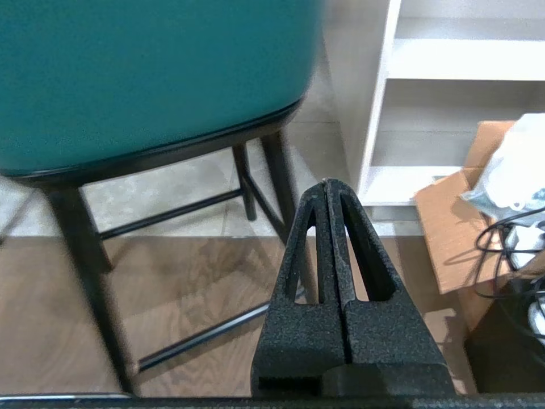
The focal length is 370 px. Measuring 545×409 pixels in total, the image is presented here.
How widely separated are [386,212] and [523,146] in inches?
19.39

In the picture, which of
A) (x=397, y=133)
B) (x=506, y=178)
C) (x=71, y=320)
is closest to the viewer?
(x=506, y=178)

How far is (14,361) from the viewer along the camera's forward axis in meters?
0.799

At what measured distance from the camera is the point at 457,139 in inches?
44.10

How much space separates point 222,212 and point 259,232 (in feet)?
0.439

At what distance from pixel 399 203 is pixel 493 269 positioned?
12.52 inches

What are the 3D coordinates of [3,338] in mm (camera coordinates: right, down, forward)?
(-588, 294, 838)

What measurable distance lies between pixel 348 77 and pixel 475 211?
0.544 metres

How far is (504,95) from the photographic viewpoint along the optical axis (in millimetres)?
1074

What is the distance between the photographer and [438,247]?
0.759 m

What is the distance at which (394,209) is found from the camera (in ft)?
3.504

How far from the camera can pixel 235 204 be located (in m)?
1.105

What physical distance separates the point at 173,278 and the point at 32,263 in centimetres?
37.7

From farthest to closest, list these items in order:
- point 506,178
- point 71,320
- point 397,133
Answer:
point 397,133, point 71,320, point 506,178

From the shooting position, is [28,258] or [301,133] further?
[301,133]

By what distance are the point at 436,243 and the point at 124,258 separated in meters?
0.770

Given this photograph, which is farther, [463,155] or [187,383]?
[463,155]

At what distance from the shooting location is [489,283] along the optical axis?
2.172 feet

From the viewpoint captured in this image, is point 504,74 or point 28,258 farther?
point 28,258

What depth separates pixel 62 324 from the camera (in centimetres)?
85.5

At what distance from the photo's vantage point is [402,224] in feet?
3.378

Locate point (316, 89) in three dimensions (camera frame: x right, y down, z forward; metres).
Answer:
(0.193, -0.497, 1.581)

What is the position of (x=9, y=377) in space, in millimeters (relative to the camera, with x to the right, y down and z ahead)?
(-532, 351, 776)
